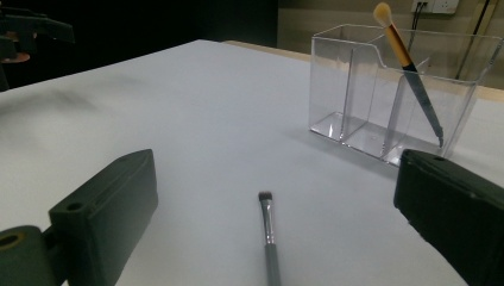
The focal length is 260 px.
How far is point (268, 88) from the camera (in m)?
0.395
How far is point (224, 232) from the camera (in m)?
0.184
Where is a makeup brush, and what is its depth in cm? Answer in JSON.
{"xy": [382, 13], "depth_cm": 16.2}
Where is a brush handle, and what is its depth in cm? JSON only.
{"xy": [271, 259], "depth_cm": 15.9}
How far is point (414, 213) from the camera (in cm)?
8.0
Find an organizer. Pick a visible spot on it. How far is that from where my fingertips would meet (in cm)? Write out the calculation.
Where the fingertips would meet: pixel (272, 157), depth ≈ 11.2 cm
Organizer: pixel (366, 112), depth ≈ 22.3 cm
Forward = object depth - fingertip depth = 22.3 - 11.2 = 11.1 cm
Right of the fingertips ≈ 9.1 cm
Down from the fingertips ≈ -3.2 cm
Total distance = √(forward² + right² + down²) = √(11.1² + 9.1² + (-3.2)²) = 14.7 cm
